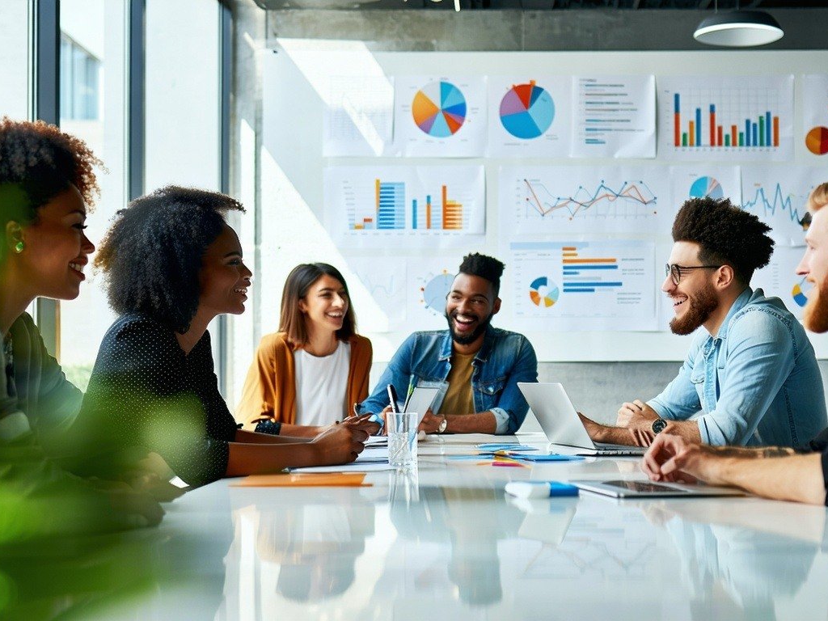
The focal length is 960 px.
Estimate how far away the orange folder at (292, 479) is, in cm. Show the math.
Opposite edges: (231, 483), (370, 483)
Physical size parallel to the image plane ≈ 29.2 cm
Apparent size = 370 − 231 = 139 px
Distance from the camera = focal length × physical size ÷ apparent size = 960 × 29.2 ÷ 139 = 201.7 cm
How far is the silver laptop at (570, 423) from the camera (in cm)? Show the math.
Opposite edges: (518, 383), (643, 452)
Physical size parallel to the image plane ≈ 42.1 cm
Apparent size = √((643 − 518)² + (452 − 383)²) = 143 px
Distance from the camera = focal length × physical size ÷ apparent size = 960 × 42.1 ÷ 143 = 282.6 cm
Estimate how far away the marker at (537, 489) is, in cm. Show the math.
Opposite edges: (504, 490), (579, 490)
Physical size parallel to the image plane ≈ 13.6 cm
Apparent size = 579 − 504 = 75 px
Distance from the camera = focal length × physical size ÷ apparent size = 960 × 13.6 ÷ 75 = 174.1 cm
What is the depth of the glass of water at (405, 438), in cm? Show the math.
Opposite edges: (403, 412), (401, 470)
Physical size parallel to the image plane ≈ 13.4 cm
Apparent size = √((403 − 401)² + (470 − 412)²) = 58 px
Distance from the camera = focal length × physical size ÷ apparent size = 960 × 13.4 ÷ 58 = 221.8 cm
